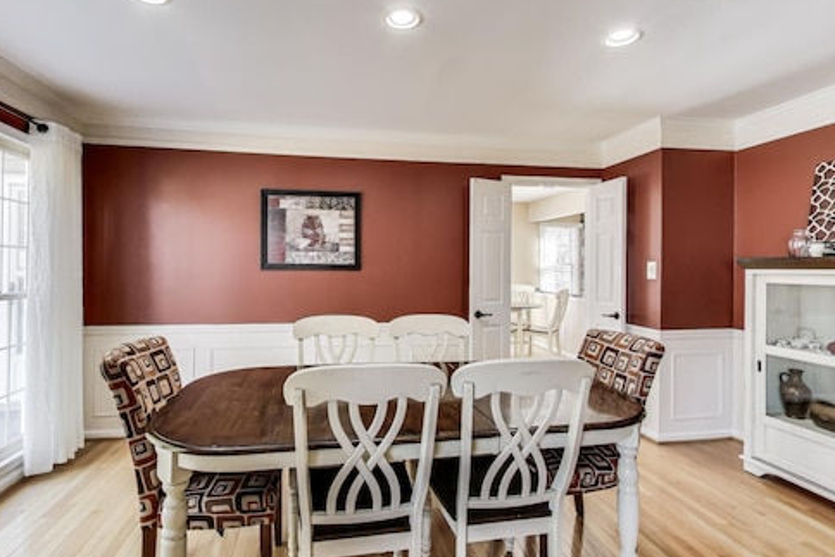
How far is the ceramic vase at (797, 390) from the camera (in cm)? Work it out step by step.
Endpoints: (793, 367), (796, 419)
Actual size ≈ 30.3 cm
Size in pixels = √((796 − 793)² + (419 − 367)²) = 52 px
Focal length ≈ 460 px
Distance from the camera = focal length × actual size / size in pixels = 460 × 30.3 / 52 = 268.0 cm
